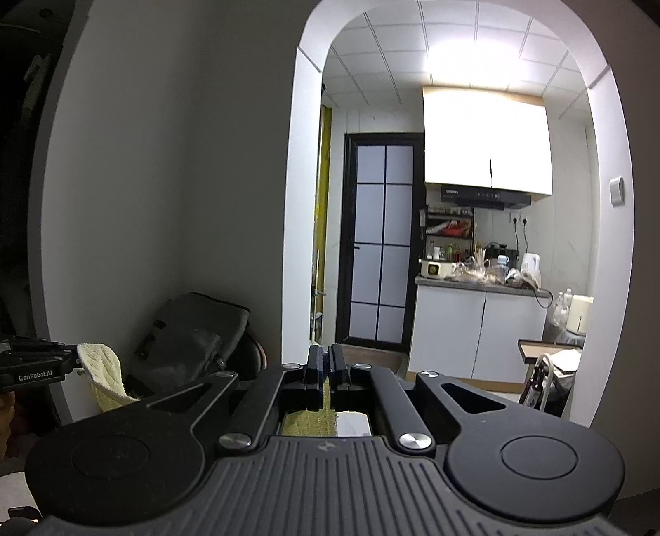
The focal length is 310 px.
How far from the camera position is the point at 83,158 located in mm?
655

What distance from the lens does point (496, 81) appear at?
5.240 ft

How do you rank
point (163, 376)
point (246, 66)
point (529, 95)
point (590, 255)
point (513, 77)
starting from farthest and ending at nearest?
point (590, 255), point (529, 95), point (513, 77), point (246, 66), point (163, 376)

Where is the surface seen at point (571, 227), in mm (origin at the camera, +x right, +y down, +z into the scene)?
(2061, -437, 1946)

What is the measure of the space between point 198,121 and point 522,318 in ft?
7.193

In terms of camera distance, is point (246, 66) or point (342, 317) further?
point (342, 317)

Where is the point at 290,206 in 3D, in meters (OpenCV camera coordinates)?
(-0.125, -0.245, 1.002)

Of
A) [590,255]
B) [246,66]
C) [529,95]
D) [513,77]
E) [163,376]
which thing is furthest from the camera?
[590,255]

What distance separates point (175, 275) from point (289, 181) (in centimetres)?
58.5

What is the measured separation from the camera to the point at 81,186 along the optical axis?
0.672 metres

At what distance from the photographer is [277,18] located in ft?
2.873

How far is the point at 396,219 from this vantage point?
100.91 inches

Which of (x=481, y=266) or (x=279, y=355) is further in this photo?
(x=481, y=266)

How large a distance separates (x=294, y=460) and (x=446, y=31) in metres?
1.938

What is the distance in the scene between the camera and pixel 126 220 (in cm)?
86.1

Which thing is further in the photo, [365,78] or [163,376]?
[365,78]

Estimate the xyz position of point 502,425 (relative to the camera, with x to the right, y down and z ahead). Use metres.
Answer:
(0.040, 0.033, 0.055)

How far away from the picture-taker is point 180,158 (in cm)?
103.9

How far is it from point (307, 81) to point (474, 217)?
1.816 m

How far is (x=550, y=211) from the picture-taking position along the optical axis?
2011 mm

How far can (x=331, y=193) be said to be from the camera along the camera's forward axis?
2.690 m

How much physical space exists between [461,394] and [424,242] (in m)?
2.450

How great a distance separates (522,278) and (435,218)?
2.843 feet
